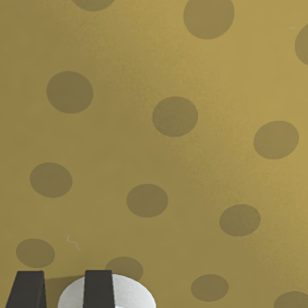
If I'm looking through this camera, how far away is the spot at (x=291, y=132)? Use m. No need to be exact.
Around 0.13 m.

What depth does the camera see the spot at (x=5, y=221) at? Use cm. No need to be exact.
The depth is 14 cm.

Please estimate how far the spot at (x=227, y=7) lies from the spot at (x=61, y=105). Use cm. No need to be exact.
Approximately 4 cm.

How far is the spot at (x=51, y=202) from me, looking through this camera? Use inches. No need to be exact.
5 in.

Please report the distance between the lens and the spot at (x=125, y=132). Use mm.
Approximately 126 mm.

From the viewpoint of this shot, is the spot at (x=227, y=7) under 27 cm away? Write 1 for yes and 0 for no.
1

